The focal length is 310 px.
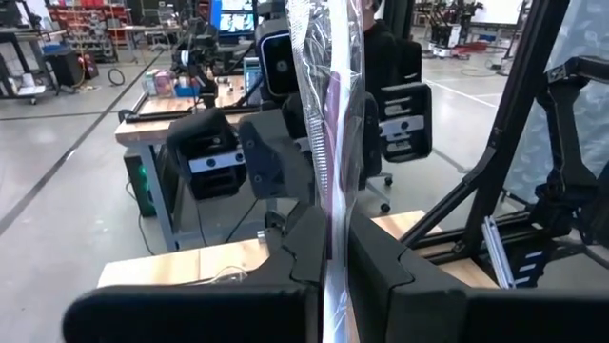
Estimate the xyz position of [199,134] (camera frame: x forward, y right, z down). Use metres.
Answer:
(0.209, -0.073, -0.027)

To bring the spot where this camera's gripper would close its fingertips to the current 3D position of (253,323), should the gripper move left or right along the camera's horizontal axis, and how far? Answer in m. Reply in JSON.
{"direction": "left", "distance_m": 0.016}

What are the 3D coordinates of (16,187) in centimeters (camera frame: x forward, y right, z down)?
(262.8, -249.9, 11.3)

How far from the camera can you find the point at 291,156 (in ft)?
0.602

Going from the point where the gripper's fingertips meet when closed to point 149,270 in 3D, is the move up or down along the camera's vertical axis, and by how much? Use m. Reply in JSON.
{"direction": "down", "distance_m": 0.179}

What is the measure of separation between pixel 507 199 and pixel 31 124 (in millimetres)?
5430

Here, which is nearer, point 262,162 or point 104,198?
point 262,162

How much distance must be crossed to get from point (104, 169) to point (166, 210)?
5.895 ft

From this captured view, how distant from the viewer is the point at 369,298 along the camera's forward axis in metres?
0.078

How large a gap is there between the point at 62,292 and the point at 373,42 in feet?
7.170

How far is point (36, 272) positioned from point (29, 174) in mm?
1522

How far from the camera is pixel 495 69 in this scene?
5384 millimetres

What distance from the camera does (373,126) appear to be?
210mm

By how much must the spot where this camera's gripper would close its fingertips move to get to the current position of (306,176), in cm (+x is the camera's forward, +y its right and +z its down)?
(6.6, -1.0, -1.8)

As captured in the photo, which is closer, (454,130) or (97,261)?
(97,261)

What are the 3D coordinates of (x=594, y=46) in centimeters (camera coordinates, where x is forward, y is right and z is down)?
(178.2, 167.9, -74.5)

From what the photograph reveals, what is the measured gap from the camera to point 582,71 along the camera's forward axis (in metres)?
0.595

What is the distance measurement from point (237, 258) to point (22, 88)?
5886 millimetres

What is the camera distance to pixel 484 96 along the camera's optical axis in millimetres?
4845

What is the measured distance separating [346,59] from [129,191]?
2902 mm

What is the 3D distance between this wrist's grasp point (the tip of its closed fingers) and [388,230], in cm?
68.1

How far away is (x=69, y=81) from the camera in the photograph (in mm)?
5023

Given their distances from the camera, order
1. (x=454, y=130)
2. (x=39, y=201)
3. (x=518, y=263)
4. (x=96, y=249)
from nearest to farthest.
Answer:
(x=518, y=263), (x=96, y=249), (x=39, y=201), (x=454, y=130)

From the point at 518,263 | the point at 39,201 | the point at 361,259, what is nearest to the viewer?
the point at 361,259

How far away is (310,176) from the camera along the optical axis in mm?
173

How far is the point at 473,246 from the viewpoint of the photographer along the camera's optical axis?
2.140ft

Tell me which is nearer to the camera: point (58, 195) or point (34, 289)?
point (34, 289)
